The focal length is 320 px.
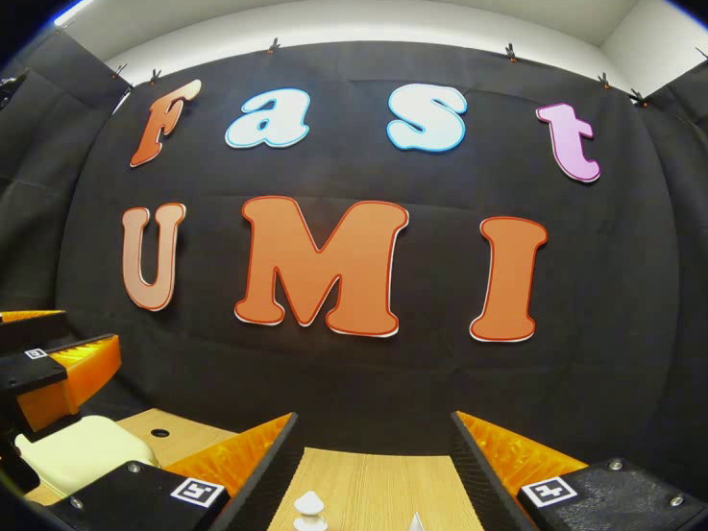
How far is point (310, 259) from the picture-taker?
61.8 cm

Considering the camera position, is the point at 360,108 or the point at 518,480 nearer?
the point at 518,480

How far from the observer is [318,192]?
25.04 inches

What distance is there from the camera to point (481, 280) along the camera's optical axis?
1.925 ft

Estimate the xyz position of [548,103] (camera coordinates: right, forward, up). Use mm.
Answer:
(501, 591, 504)

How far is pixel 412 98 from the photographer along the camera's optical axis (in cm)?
64.1

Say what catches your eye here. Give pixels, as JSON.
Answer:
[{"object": "pump bottle", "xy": [309, 527]}]

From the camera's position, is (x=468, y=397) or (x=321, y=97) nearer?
(x=468, y=397)

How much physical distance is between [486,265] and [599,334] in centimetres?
36.3

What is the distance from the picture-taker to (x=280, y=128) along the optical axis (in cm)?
67.4

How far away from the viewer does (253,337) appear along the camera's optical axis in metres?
0.64

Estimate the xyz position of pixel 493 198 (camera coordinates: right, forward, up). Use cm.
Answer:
(29.3, 59.6, 16.6)

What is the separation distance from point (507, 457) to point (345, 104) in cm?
78.8

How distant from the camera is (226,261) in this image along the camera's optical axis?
64.5cm

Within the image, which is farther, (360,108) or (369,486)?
(360,108)

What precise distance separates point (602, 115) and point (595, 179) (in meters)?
0.28

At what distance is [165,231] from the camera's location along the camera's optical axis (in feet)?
2.17

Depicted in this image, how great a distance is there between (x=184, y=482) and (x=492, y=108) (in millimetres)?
843
